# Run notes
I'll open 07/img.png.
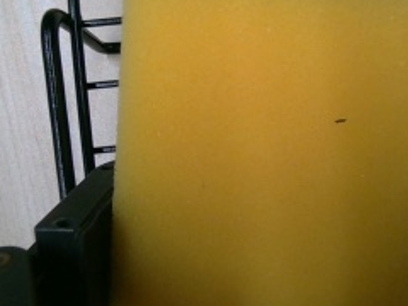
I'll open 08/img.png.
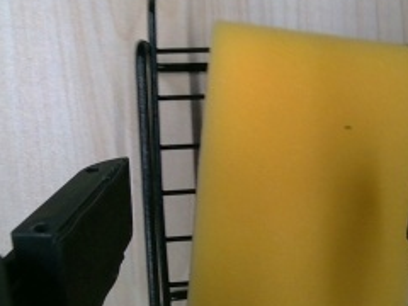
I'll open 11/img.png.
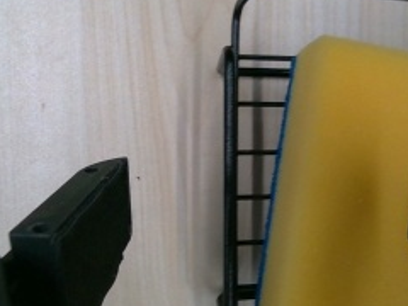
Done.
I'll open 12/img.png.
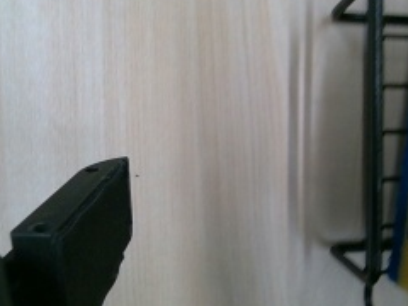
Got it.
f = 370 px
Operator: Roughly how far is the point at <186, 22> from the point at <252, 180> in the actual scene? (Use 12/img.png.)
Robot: 75 millimetres
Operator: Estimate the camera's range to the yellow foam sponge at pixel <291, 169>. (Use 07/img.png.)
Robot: 59 millimetres
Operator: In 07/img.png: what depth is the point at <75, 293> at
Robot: 63 millimetres
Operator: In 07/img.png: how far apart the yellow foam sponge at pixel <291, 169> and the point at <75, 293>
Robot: 41 millimetres
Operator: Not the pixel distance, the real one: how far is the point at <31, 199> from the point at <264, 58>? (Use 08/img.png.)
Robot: 128 millimetres
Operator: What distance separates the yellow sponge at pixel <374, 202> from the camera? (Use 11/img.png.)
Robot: 110 millimetres
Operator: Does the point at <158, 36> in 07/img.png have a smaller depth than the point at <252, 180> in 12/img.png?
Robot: yes
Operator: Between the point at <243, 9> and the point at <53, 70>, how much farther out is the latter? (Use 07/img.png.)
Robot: 39 millimetres
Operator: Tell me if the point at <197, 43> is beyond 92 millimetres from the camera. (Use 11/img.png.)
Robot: yes
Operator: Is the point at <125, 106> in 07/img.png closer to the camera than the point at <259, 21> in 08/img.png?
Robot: yes
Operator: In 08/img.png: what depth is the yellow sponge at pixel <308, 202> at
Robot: 108 millimetres
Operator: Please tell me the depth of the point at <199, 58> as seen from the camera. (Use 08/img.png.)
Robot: 174 millimetres
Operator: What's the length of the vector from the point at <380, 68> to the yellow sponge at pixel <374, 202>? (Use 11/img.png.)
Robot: 41 millimetres
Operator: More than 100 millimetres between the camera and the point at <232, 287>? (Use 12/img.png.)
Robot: yes
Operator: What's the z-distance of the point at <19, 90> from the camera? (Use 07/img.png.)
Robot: 143 millimetres
